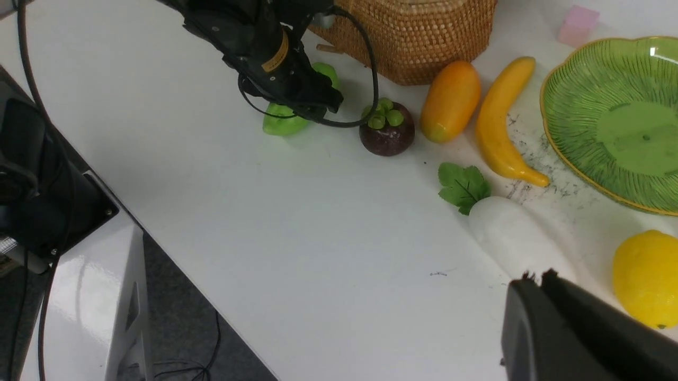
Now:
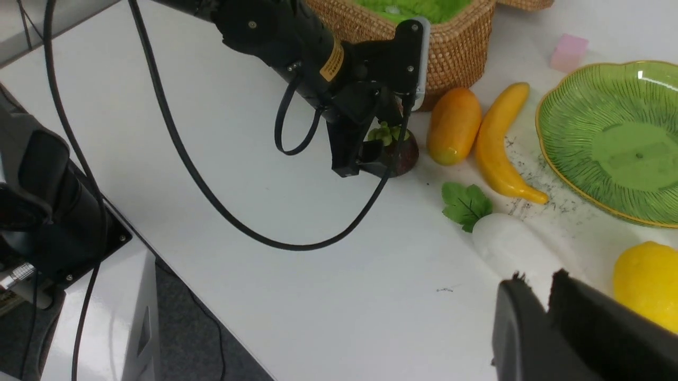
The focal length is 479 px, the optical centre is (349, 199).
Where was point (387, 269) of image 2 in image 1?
[380, 251]
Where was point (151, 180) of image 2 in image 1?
[138, 151]
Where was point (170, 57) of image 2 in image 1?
[160, 20]
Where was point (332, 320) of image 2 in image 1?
[322, 302]
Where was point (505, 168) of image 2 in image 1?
[505, 148]
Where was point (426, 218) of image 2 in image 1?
[421, 199]
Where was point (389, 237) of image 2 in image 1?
[383, 218]
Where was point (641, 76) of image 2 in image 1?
[653, 53]
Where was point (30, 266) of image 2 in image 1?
[13, 240]
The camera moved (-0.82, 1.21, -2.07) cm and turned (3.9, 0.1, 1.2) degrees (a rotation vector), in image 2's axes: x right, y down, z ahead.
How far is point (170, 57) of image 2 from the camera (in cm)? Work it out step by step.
Match in image 1: (160, 20)
Lens distortion: small
Without the rotation = (160, 20) rotated by (-3.9, -0.1, -1.2) degrees = (160, 60)
Parallax in x = 160 - 170 = -10 px
Pixels from centre = 160 - 349 = -189 px
Depth = (focal length * move right - pixels from centre * move ahead) / parallax = (479 * (-0.82) - (-189) * (-2.07)) / (-10) = (-392.78 - 391.23) / (-10) = -784.01 / (-10) = 78.4 cm
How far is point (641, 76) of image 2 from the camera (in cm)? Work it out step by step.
Match in image 1: (653, 53)
Lens distortion: small
Without the rotation = (653, 53) rotated by (-3.9, -0.1, -1.2) degrees = (643, 82)
Parallax in y = 82 - 76 = 6 px, too small to triangulate
Estimated depth ≈ 60.7 cm
